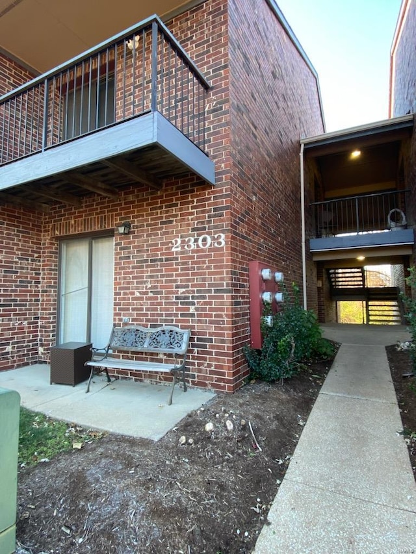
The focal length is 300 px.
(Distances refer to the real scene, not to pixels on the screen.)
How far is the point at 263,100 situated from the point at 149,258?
11.6 feet

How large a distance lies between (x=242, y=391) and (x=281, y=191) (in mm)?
4370

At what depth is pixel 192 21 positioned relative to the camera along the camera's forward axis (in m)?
4.35

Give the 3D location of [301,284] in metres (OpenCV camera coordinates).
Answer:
(2.47, 0.19, 8.02)

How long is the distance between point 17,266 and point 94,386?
2.63 metres

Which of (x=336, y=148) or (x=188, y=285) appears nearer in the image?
(x=188, y=285)

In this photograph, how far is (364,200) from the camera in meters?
13.8

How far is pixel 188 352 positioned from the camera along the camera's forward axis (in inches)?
155

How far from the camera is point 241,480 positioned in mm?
2189

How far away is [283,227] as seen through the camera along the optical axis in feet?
21.1

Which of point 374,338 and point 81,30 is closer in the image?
point 81,30

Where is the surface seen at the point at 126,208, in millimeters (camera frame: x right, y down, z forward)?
(-1221, -1022, 4559)

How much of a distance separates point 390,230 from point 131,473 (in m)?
9.48

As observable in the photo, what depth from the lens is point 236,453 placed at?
246 cm

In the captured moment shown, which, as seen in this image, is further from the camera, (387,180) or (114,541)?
(387,180)

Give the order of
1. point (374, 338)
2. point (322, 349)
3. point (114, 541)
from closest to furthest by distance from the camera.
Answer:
point (114, 541) < point (322, 349) < point (374, 338)

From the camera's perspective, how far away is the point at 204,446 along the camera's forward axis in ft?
8.22

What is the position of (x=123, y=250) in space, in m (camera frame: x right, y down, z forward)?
(-1.27, -0.40, 4.56)

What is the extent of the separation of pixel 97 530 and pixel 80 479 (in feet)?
1.47

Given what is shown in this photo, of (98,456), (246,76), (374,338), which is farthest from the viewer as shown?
(374,338)

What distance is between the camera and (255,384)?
3.99 m

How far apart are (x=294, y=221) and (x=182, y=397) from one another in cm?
535

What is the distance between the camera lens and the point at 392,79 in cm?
1122
